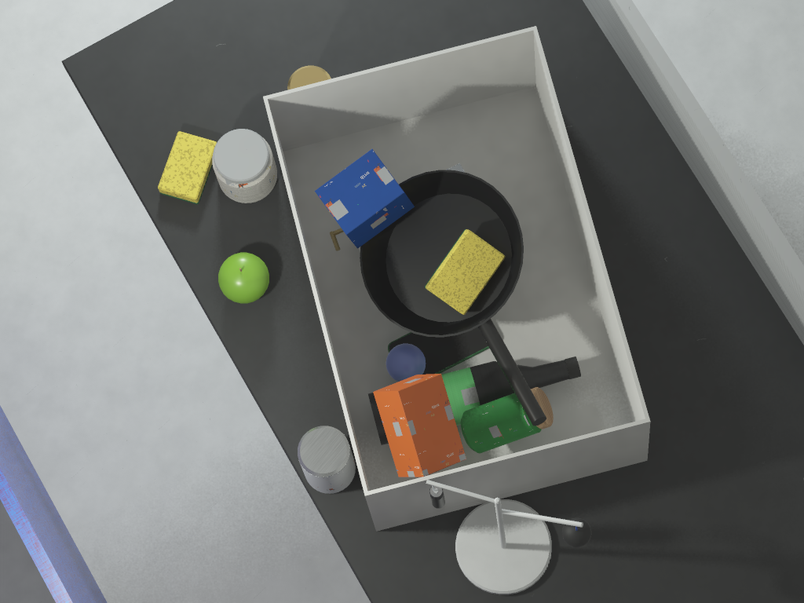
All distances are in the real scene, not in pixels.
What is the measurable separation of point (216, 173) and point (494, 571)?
27.89 inches

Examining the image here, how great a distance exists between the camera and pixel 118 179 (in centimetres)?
505.5

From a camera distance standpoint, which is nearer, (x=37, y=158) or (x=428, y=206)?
(x=428, y=206)

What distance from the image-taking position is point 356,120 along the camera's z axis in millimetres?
4273

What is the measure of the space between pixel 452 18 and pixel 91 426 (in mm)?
1042

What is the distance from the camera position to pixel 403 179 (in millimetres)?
4292

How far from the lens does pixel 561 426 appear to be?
164.05 inches

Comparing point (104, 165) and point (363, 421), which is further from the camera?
point (104, 165)

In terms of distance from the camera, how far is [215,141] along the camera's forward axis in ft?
14.125

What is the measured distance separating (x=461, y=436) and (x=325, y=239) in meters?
0.361

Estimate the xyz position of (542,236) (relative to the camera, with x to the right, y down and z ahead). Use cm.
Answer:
(20.5, -9.5, 425.3)

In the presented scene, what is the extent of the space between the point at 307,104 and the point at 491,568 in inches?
28.02

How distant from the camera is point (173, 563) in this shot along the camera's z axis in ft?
15.907

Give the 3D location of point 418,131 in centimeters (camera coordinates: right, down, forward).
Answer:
(2.5, -25.2, 431.3)

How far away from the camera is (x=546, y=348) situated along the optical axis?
13.788 feet

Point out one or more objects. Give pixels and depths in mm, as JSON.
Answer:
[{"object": "ball", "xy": [405, 362], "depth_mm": 4122}, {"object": "can", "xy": [327, 459], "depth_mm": 4063}]

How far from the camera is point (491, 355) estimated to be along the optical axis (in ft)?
13.794

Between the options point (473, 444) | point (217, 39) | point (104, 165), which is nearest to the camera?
point (473, 444)
